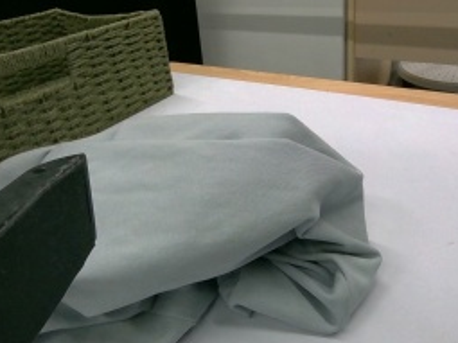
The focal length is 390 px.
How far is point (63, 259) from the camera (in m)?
0.08
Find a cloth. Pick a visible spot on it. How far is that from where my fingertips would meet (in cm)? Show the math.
Where the fingertips would meet: at (276, 164), depth ~ 11.2 cm
Cloth: at (229, 209), depth ~ 19.2 cm
Forward = object depth - fingertip depth = 19.2 - 11.2 = 8.0 cm
Right of the fingertips ~ -1.7 cm
Down from the fingertips ~ 2.7 cm
Total distance = sqrt(forward**2 + right**2 + down**2) = sqrt(8.0**2 + (-1.7)**2 + 2.7**2) = 8.6 cm
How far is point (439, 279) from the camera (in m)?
0.24
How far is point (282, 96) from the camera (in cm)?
52.0
